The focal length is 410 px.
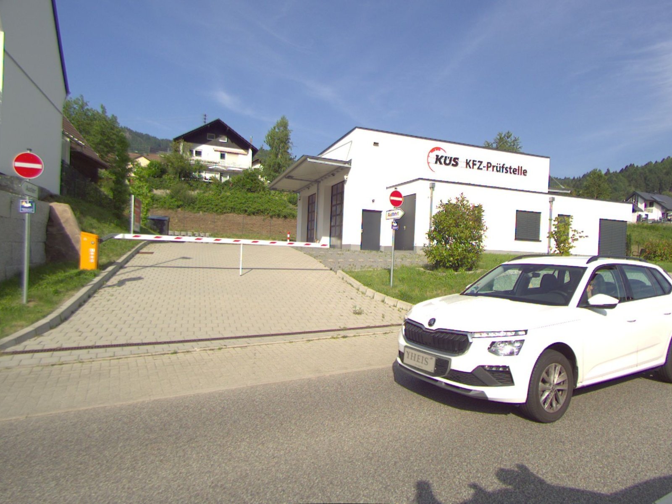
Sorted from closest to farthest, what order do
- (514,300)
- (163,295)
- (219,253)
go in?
(514,300), (163,295), (219,253)

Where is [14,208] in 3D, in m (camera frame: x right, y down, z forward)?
(-7.25, -0.95, 9.52)

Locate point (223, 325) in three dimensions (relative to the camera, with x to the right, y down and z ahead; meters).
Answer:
(-1.95, 1.22, 7.21)

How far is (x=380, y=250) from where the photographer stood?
738 inches

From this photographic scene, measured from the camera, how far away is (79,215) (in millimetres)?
13726

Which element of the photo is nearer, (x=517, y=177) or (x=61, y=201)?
(x=61, y=201)

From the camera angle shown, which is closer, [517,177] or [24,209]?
[24,209]

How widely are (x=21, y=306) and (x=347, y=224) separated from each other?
16429 mm

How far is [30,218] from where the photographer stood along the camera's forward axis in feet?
34.4

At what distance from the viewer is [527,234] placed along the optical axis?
2135cm

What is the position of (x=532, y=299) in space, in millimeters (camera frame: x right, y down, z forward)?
(2164, 503, 4499)

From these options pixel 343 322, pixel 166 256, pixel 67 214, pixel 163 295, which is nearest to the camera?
pixel 343 322

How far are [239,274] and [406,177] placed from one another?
1407 centimetres

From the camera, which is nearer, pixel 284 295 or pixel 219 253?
pixel 284 295

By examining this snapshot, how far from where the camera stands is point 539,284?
6.11m

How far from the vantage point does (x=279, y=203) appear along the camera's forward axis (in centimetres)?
5469

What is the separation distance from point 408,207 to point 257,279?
34.5 feet

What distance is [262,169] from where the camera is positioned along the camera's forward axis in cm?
5599

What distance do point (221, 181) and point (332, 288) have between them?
46624 millimetres

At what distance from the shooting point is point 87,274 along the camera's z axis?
930cm

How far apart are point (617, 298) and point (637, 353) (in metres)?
0.74

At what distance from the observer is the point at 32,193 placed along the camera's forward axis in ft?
41.0

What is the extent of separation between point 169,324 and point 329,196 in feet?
68.6
